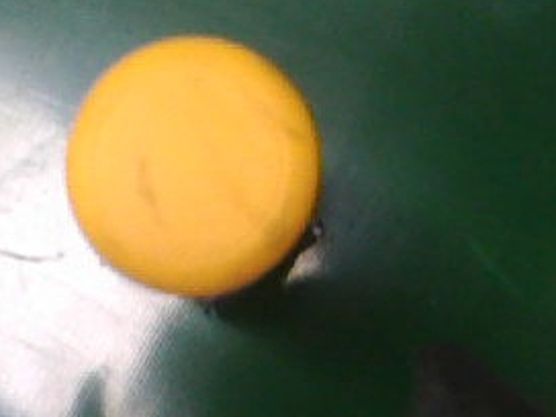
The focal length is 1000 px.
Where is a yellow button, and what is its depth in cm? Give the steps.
Location: (193, 144)
Edge pixels: (194, 37), (194, 295)
Apparent span = 295 - 37 = 258 px
Real span ~ 3.5 cm
Distance from the camera = focal length * real span / apparent span = 1000 * 3.5 / 258 = 13.6 cm
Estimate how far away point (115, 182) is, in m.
0.133
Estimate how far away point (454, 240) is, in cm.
21.2
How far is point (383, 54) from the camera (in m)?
0.219
